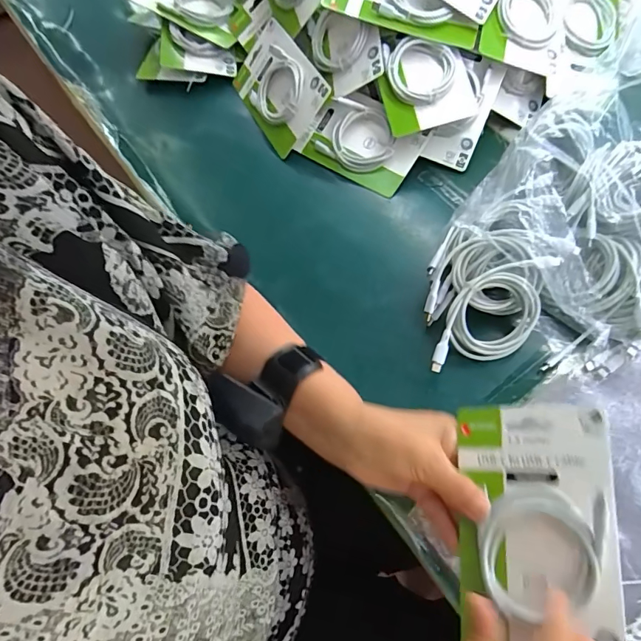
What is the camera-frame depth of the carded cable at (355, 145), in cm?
54.2
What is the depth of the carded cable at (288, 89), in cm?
57.2
